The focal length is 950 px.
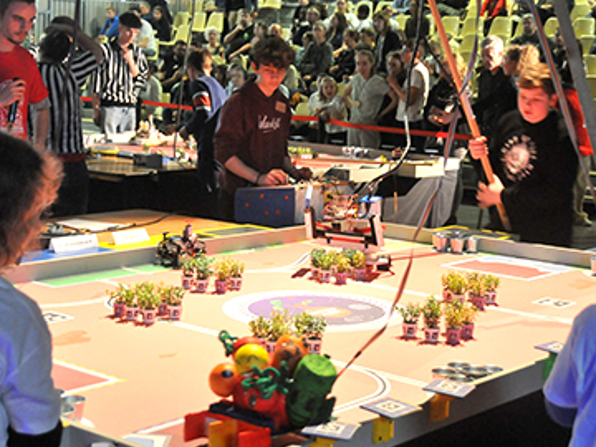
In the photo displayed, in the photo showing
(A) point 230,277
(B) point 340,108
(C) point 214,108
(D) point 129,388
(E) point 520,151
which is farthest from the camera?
(B) point 340,108

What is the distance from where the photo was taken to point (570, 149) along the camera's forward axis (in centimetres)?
418

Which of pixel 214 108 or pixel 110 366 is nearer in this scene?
pixel 110 366

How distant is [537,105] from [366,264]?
51.0 inches

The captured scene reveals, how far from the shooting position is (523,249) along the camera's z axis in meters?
3.95

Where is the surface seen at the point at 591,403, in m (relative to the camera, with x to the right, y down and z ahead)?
(0.50, 0.30, 1.61)

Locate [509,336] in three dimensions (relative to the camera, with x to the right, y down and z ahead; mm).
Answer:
(603, 324, 2726)

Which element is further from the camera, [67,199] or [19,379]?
[67,199]

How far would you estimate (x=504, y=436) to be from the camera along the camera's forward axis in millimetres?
2421

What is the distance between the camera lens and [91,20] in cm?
1996

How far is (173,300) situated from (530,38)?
7280 mm

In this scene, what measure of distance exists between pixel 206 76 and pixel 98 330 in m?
3.93

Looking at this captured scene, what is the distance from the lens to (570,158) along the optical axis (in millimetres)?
4127

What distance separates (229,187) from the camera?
15.8 feet

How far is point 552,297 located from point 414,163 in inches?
149

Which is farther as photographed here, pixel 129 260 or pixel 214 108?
pixel 214 108

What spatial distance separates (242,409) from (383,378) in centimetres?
56

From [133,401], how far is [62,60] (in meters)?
3.37

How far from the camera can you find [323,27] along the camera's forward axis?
12046 mm

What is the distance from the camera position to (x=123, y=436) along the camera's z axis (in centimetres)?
188

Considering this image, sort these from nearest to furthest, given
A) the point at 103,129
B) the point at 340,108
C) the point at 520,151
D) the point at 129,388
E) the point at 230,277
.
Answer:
the point at 129,388 < the point at 230,277 < the point at 520,151 < the point at 103,129 < the point at 340,108

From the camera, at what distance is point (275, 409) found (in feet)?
6.13

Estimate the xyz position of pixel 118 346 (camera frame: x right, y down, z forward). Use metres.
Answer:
(-0.47, 0.32, 2.50)
